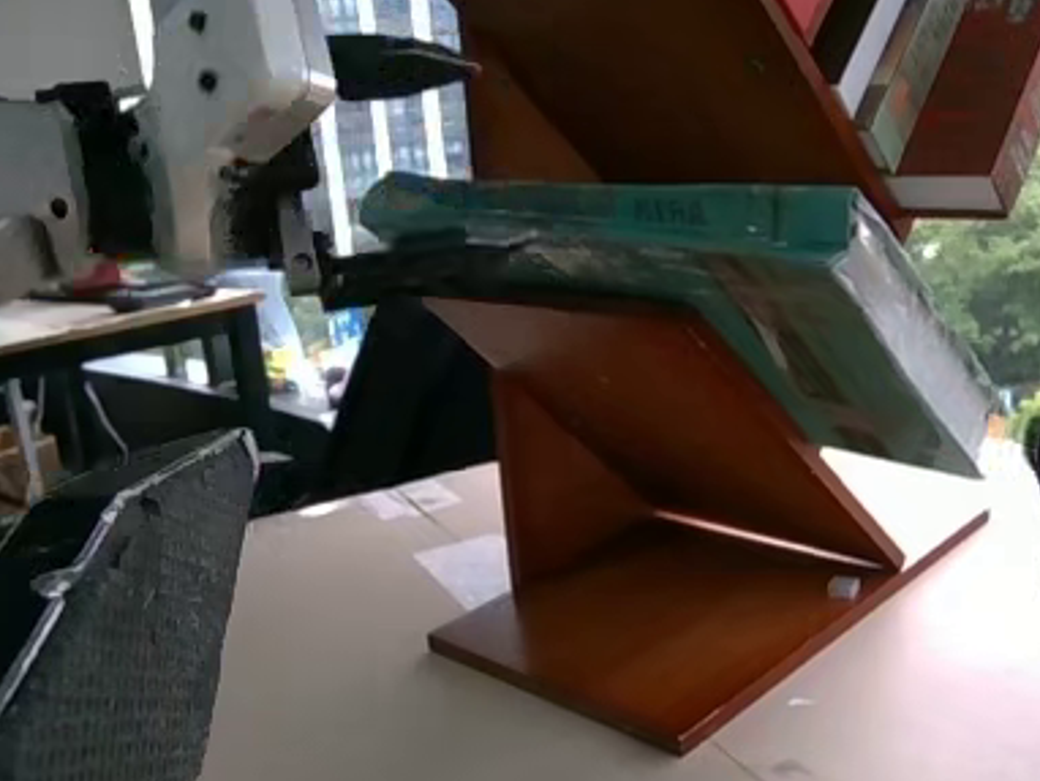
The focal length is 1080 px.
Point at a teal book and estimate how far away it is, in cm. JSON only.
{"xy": [662, 270], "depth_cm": 37.2}
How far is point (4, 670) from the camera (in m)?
0.06
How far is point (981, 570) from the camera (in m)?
0.53
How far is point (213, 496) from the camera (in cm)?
9.1
